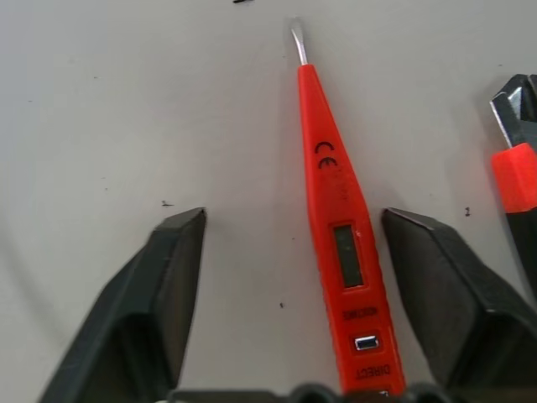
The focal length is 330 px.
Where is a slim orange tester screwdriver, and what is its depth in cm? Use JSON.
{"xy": [341, 243], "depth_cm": 9.3}
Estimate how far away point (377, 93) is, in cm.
10.4
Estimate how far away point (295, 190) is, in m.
0.102
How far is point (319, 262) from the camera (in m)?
0.095
